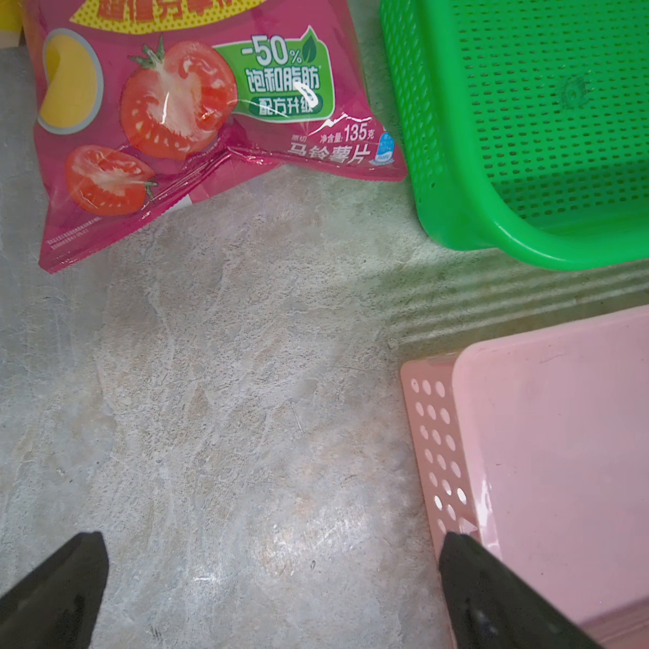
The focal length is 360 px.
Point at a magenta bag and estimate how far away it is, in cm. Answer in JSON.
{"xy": [189, 93], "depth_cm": 16.0}
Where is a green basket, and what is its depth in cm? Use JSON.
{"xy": [608, 125], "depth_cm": 30.0}
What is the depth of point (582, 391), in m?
0.284
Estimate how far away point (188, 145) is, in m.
0.174
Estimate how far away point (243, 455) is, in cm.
24.4
